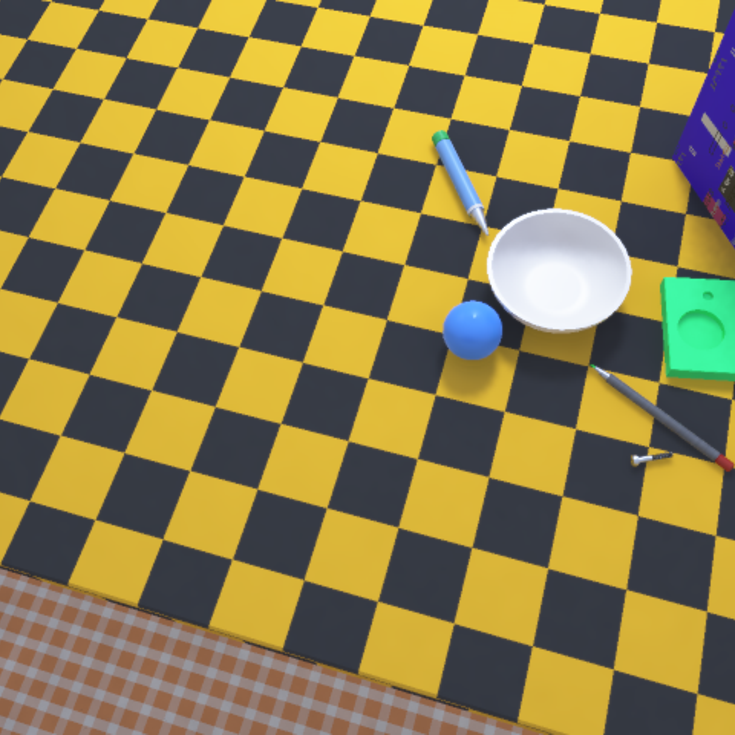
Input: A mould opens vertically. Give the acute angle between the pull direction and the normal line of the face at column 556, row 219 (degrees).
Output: approximately 69°
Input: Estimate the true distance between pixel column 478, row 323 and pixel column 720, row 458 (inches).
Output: approximately 7 inches
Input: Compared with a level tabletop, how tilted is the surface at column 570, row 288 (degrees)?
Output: approximately 0°
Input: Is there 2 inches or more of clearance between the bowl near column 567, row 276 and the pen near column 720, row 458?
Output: no
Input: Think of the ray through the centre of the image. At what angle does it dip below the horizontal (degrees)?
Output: approximately 64°
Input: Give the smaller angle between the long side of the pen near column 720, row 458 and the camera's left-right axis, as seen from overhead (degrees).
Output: approximately 43°
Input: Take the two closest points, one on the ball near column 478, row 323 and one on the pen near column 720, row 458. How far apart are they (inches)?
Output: approximately 3 inches
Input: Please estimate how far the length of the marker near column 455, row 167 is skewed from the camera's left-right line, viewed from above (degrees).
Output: approximately 71°
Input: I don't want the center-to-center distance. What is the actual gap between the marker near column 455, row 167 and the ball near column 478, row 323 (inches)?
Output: approximately 3 inches
